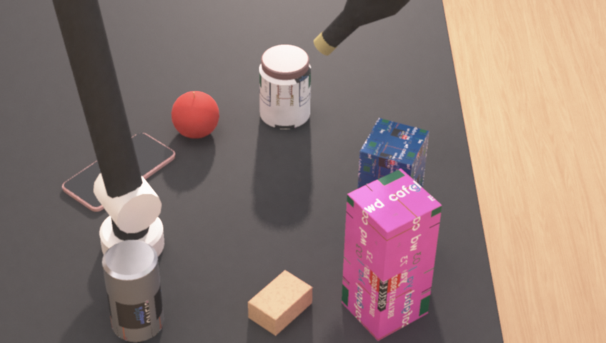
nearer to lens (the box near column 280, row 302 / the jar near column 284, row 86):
the box
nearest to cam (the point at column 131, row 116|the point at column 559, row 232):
the point at column 131, row 116
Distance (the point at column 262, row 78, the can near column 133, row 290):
0.45m
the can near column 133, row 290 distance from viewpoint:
1.39m
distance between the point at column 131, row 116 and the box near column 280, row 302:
0.46m
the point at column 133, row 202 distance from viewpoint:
1.48m
